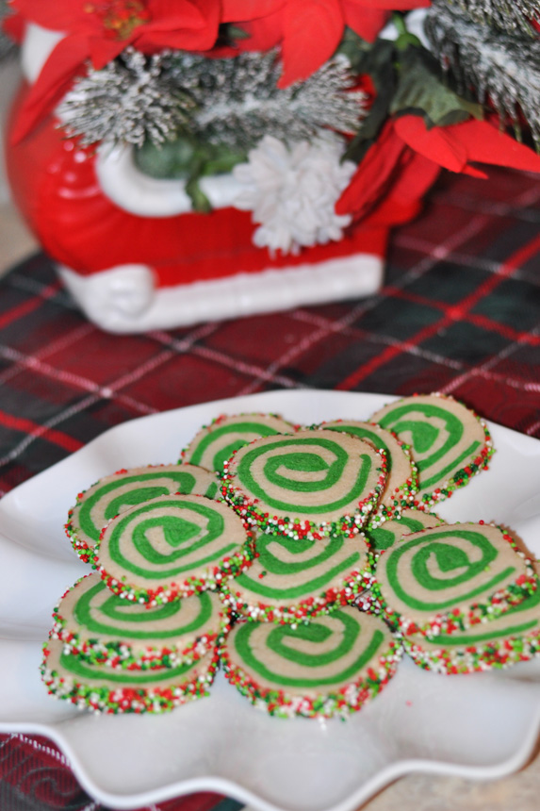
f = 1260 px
1. At what distance from the camera does the holly leaf seen at (x=429, y=91) appear? Use cm.
The camera is 51.4 cm from the holly leaf seen at (x=429, y=91).
2. What is the maximum extent of the cookie with sprinkles seen at (x=136, y=627)? Use cm.
5.9 cm, roughly.
3. The white pom flower seen at (x=294, y=192) — how wide is it in reality? Use cm.
5.1 cm or so.
4. 6 cm wide hole, the silver glitter tree branch seen at (x=261, y=101) pass or not
yes
